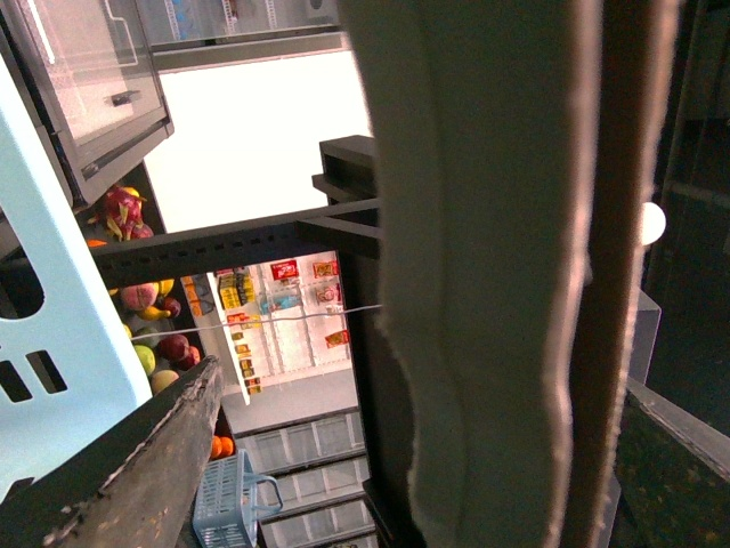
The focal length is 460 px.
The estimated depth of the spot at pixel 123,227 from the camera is 106 centimetres.
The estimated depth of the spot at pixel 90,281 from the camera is 21 centimetres.
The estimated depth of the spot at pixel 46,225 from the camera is 19 centimetres.
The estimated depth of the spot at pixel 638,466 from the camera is 8 centimetres.
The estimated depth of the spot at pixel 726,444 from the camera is 7 centimetres.
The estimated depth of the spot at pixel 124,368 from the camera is 23 centimetres.
